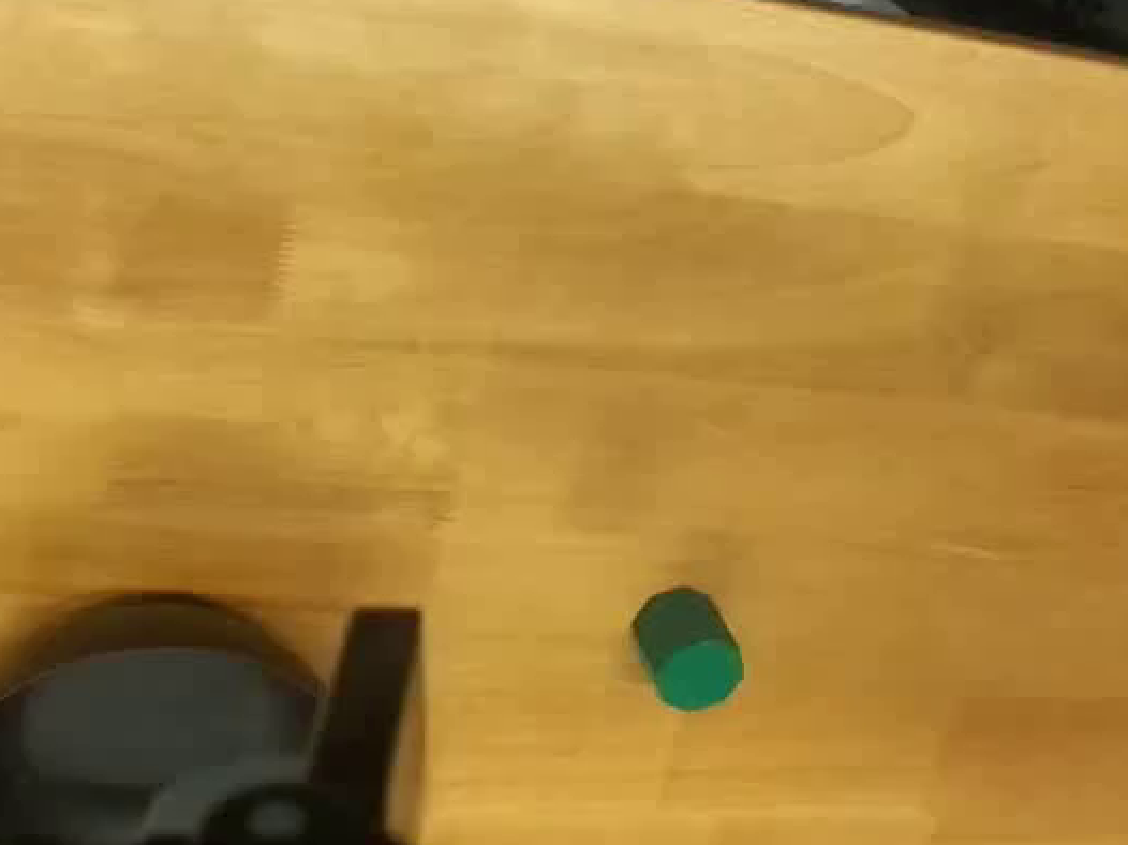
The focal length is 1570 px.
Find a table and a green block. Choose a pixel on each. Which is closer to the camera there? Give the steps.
Table: at (451, 236), depth ≈ 56.6 cm
Green block: at (687, 648), depth ≈ 65.1 cm
Depths: 56.6 < 65.1
Closer to the camera: table
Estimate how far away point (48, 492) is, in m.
0.58
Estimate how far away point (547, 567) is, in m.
0.65
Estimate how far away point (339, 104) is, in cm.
53.2
